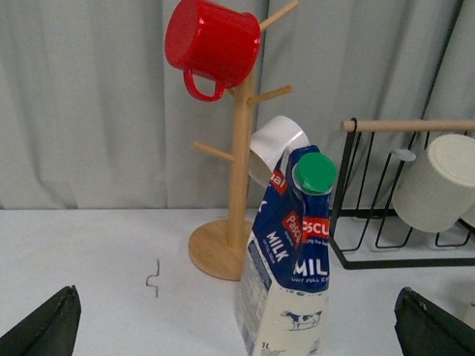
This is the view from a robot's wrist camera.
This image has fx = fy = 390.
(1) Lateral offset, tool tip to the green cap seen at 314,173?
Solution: right: 7.7 centimeters
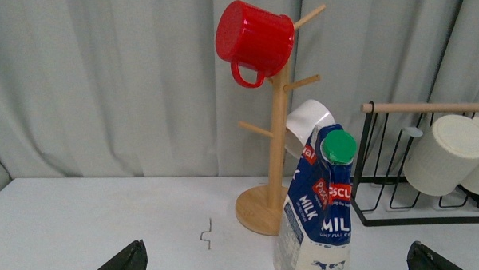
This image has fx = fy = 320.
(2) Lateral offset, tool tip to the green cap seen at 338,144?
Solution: right: 7.7 centimeters
